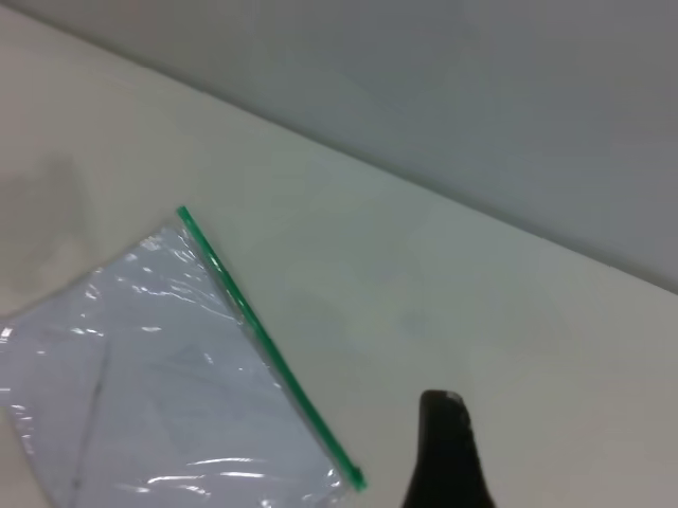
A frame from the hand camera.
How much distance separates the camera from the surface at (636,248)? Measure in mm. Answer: The range from the camera to the surface at (636,248) is 674 mm.
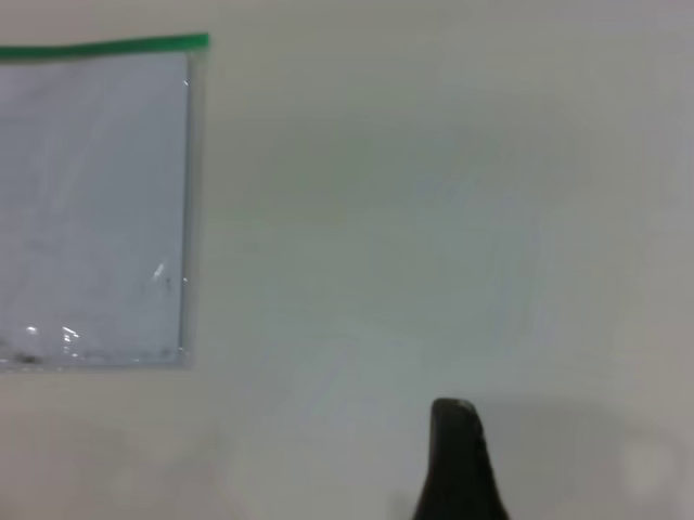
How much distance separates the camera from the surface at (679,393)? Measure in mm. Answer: The range from the camera to the surface at (679,393) is 394 mm.
